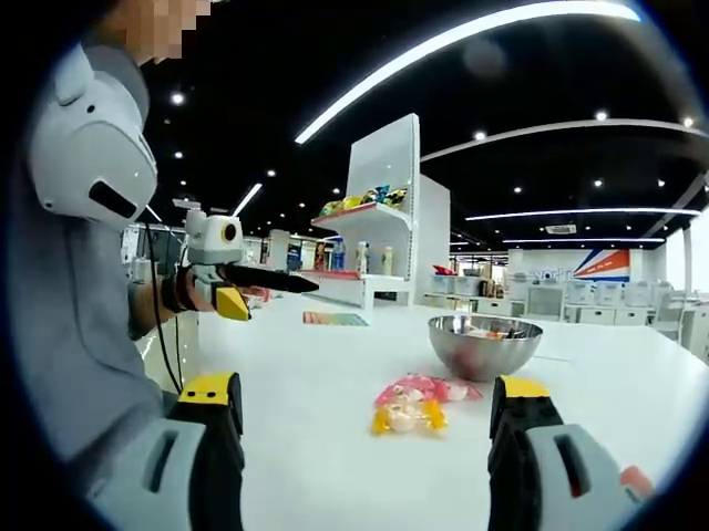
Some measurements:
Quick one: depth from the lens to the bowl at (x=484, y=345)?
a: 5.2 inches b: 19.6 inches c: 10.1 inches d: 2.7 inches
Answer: c: 10.1 inches
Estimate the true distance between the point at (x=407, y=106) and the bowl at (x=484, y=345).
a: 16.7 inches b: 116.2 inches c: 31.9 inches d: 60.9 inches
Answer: b: 116.2 inches
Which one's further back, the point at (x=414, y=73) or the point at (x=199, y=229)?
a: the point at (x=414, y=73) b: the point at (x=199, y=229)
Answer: a: the point at (x=414, y=73)
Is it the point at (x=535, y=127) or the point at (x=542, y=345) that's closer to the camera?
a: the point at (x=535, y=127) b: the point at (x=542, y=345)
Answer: b: the point at (x=542, y=345)
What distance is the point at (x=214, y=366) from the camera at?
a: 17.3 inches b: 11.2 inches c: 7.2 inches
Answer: b: 11.2 inches
